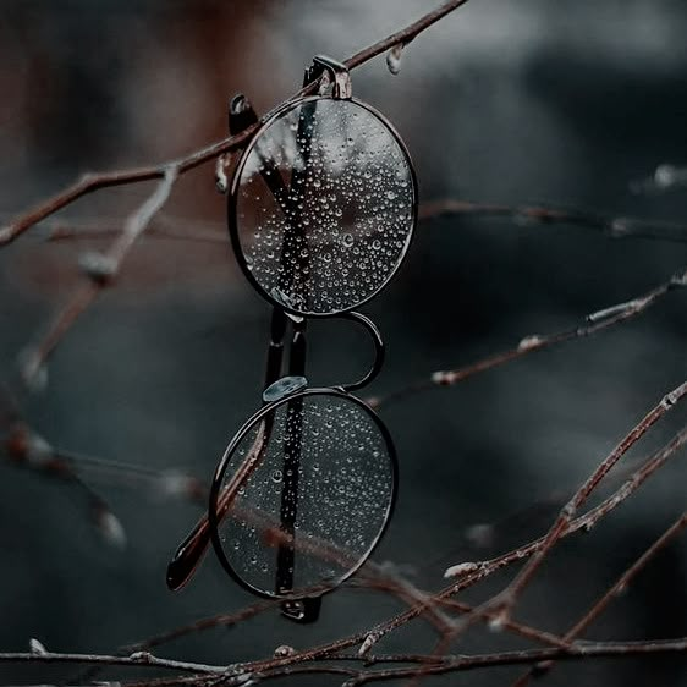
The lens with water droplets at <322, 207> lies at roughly 42 cm from the camera.
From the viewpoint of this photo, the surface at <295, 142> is 40 cm away.
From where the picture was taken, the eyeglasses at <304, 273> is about 41 cm away.
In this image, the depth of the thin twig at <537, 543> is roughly 39 cm.
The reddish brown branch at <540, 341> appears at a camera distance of 47 cm.
